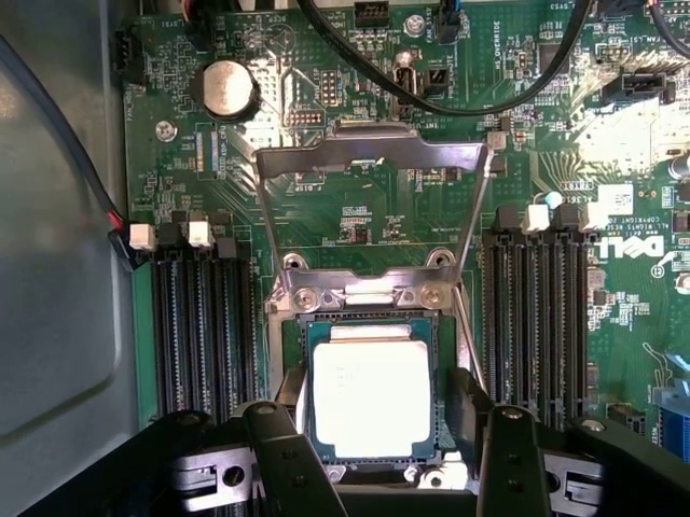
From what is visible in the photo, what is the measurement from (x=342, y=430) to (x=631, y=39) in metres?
0.181

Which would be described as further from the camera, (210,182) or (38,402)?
(210,182)

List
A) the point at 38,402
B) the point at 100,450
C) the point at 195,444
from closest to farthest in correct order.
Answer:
the point at 195,444 < the point at 38,402 < the point at 100,450

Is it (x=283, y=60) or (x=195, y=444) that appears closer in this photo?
(x=195, y=444)

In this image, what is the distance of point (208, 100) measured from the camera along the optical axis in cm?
15.5

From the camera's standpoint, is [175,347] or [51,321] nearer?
[51,321]

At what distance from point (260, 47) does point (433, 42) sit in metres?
0.065

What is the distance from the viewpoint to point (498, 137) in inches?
6.18

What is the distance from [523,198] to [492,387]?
0.072m

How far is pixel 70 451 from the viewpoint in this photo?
12.9cm

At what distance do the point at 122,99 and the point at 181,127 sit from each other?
0.99 inches

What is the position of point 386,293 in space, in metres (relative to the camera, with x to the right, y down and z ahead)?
(0.015, 0.011, 0.155)

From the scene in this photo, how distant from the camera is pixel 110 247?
0.504ft

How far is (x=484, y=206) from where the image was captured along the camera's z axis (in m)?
0.159

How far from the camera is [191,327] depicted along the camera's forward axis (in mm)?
161

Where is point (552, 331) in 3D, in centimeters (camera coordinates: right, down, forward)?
(7.8, 2.5, 15.8)

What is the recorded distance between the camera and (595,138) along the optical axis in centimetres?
15.8

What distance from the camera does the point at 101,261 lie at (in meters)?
0.148

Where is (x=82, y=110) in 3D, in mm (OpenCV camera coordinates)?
(-87, -51, 140)

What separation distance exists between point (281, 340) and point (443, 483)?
8.0cm

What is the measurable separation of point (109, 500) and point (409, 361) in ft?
0.341

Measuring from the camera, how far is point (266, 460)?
82 millimetres

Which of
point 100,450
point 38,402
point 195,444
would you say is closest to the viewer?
point 195,444
